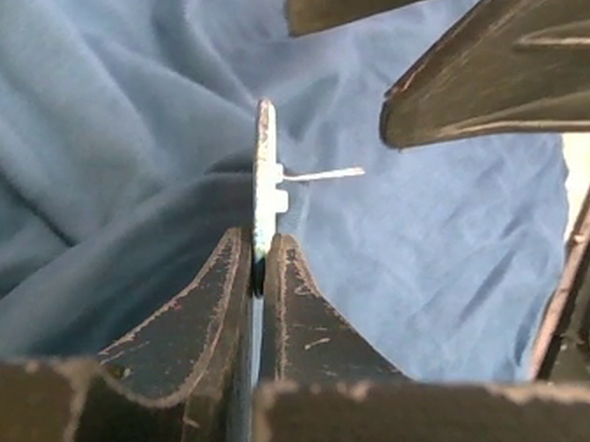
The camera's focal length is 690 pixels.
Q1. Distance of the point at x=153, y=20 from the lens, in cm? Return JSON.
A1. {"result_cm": 26}

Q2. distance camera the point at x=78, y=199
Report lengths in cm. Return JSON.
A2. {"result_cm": 20}

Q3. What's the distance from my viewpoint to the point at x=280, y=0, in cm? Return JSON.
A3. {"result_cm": 32}

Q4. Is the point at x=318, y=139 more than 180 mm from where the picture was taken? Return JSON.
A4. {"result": true}

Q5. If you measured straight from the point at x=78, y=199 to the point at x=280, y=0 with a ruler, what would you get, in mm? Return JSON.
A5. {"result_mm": 169}

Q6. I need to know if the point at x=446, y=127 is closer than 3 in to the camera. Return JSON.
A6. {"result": false}

